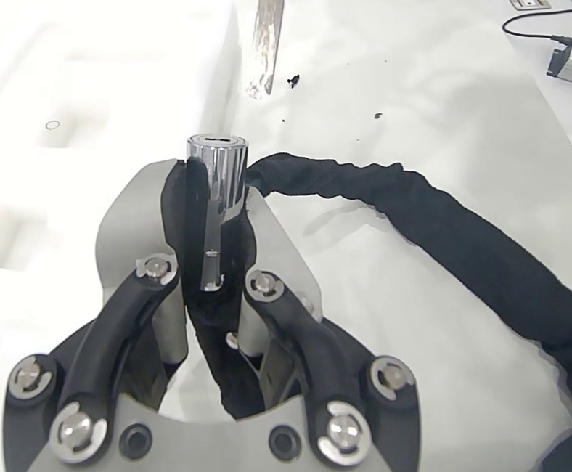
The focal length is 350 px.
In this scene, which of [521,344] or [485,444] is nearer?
[485,444]

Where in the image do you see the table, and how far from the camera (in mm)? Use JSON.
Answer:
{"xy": [460, 47], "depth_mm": 309}

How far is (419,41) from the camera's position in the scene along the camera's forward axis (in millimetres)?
313

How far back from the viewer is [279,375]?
0.274 ft

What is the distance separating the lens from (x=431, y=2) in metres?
0.34

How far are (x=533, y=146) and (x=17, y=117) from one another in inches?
14.83

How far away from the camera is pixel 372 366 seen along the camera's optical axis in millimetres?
81

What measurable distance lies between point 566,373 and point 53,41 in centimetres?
42.4

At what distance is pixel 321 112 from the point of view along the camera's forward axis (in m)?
0.27

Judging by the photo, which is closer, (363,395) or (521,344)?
(363,395)

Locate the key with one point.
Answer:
[271, 25]

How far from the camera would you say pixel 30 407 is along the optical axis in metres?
0.06

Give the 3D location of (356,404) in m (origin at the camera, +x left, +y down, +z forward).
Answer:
(-0.013, 0.032, 0.072)

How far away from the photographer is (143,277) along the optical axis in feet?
0.26

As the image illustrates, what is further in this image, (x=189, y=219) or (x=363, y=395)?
(x=189, y=219)

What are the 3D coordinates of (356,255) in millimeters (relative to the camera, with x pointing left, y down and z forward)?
(-41, 11, 221)

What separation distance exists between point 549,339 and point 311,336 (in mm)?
168

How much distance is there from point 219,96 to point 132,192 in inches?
7.37

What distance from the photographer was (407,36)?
316 mm
